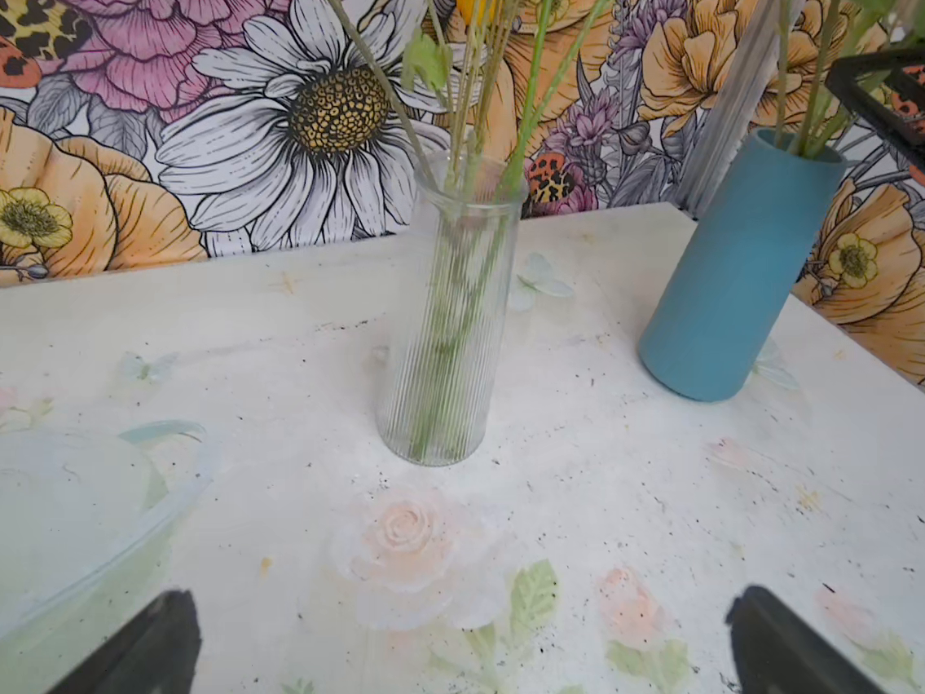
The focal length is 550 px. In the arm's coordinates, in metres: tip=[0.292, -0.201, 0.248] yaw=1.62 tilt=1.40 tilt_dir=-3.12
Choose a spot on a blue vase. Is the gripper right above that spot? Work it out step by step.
Blue vase: at (755, 235)
Going straight down, the gripper lands: below the image
Offset right in the image ≈ 0.250 m
Offset up in the image ≈ 0.332 m
Image right, in the arm's axes = (cos(yaw), sin(yaw)) = (cos(1.62), sin(1.62)) = (-0.049, 0.999)
Image up, in the arm's axes = (-sin(yaw), cos(yaw)) = (-0.999, -0.049)
Move = offset right × image right + offset up × image up = 0.250 × (-0.049, 0.999) + 0.332 × (-0.999, -0.049) = (-0.344, 0.233) m
New position = tip + move = (0.292, -0.201) + (-0.344, 0.233) = (-0.052, 0.032) m
Distance to move = √((-0.344)² + 0.233²) = 0.415 m
Lined up (within 0.02 m)? 0.415 ≥ 0.02, so no
